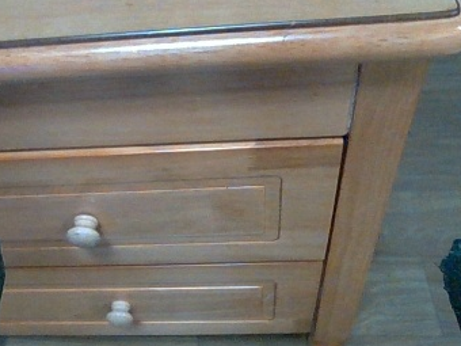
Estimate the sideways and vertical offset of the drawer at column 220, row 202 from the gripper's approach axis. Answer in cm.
right: 2.9 cm / down: 17.1 cm
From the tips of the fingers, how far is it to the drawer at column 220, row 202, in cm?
about 29.5 cm
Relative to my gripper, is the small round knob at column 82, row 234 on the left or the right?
left
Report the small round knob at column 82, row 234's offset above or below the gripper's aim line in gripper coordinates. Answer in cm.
down: 19.3 cm
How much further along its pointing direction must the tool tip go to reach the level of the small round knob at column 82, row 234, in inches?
about 9.0 in
